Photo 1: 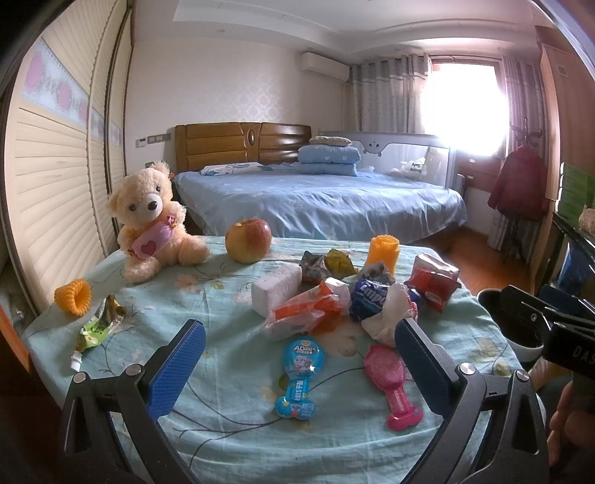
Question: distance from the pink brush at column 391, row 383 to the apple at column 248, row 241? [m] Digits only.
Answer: 0.333

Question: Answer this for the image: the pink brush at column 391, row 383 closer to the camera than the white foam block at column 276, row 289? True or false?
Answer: True

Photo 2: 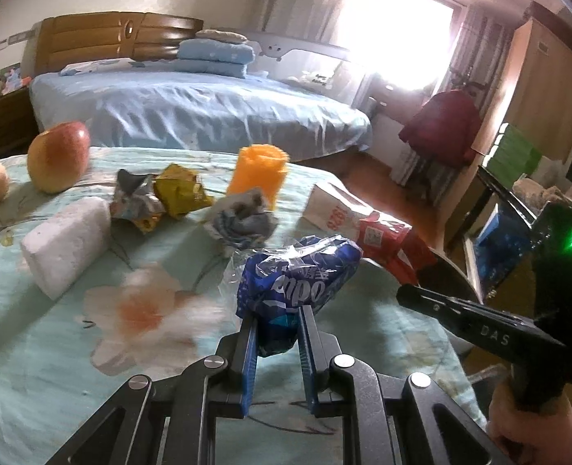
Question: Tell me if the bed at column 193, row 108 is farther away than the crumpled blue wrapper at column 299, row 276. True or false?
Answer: True

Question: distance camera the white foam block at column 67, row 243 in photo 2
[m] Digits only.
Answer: 0.128

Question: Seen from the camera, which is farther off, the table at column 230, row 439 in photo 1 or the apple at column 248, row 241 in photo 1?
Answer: apple

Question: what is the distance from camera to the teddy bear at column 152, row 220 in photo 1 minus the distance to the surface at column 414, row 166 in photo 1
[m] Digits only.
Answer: -1.496

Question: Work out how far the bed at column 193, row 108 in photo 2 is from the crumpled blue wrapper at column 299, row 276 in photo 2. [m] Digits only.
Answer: 0.514

